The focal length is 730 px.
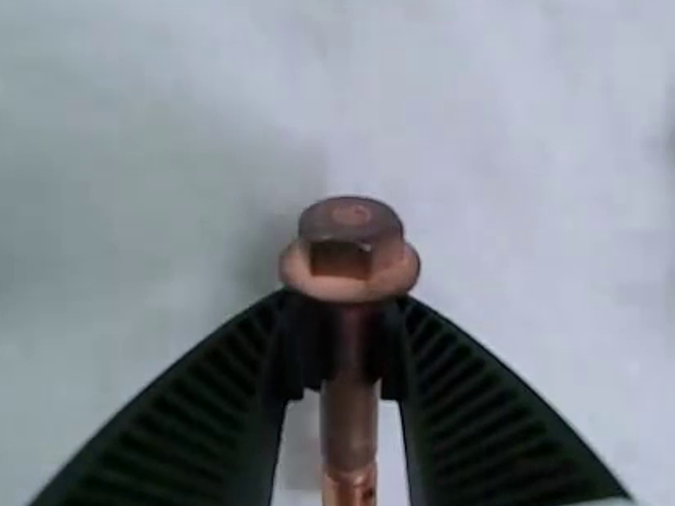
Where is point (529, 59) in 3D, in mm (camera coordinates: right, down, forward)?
(32, -33, 120)

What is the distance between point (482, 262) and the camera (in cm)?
13.6

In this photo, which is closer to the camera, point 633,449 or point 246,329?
point 246,329

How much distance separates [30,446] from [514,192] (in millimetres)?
111

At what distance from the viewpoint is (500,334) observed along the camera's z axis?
0.464ft

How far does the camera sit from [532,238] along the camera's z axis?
5.24 inches

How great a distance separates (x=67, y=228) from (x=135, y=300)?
0.060ft

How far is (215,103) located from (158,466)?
0.062m

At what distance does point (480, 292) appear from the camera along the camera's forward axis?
138 millimetres

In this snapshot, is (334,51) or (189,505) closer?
(189,505)

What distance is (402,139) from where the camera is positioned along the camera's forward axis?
0.127m

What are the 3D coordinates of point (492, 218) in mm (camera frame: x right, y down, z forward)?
(28, -6, 132)

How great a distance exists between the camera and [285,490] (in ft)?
0.548

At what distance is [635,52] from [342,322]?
6.6 centimetres

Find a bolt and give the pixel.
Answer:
[348,249]

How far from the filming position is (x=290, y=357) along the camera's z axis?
118 millimetres

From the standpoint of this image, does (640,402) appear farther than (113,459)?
Yes

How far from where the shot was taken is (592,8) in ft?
0.382
